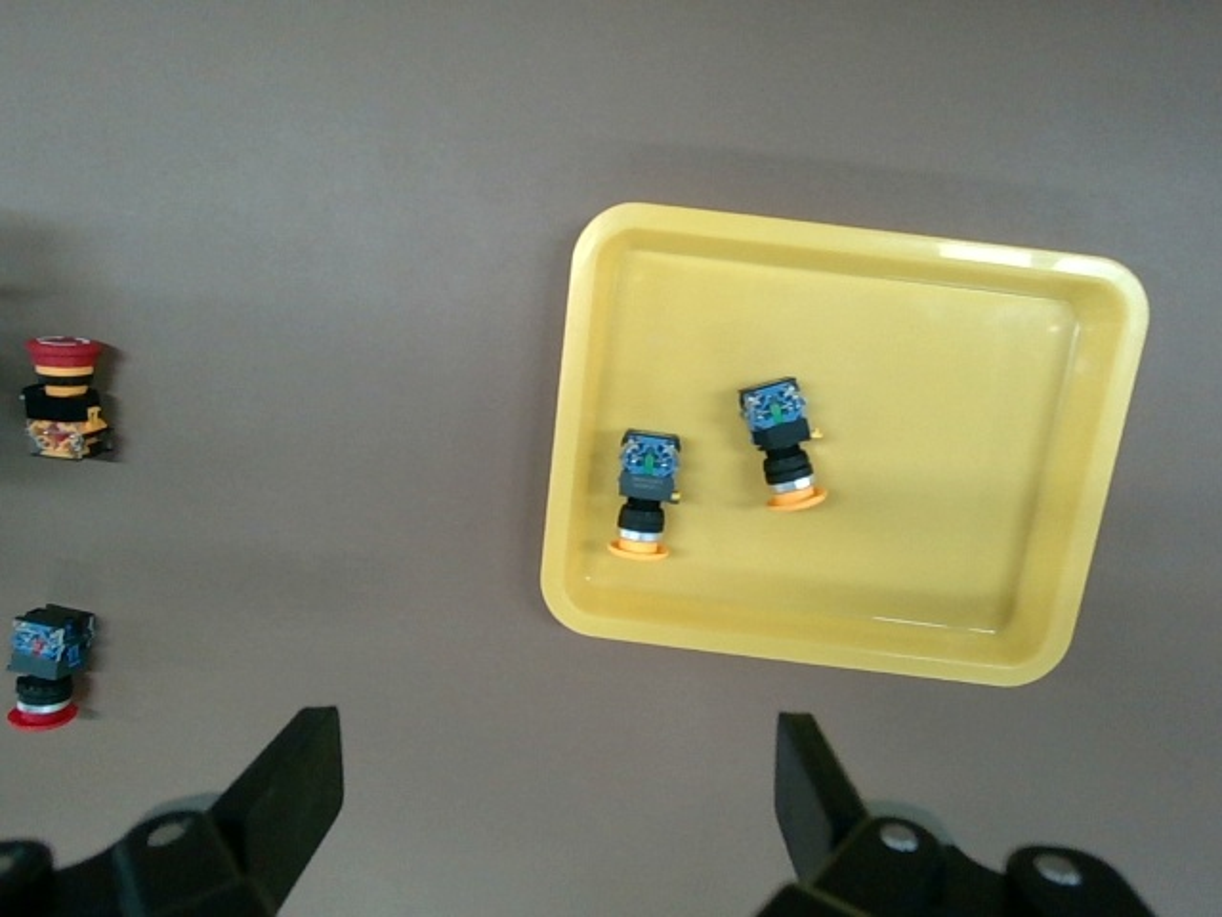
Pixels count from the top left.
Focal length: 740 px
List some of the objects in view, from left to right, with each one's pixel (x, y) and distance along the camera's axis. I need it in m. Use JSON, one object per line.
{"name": "small toy figure", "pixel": [50, 644], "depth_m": 0.490}
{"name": "small toy figure", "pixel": [63, 409], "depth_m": 0.461}
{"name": "small toy figure", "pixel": [650, 463], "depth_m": 0.446}
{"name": "small toy figure", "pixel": [774, 413], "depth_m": 0.437}
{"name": "yellow plastic tray", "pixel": [970, 402], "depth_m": 0.459}

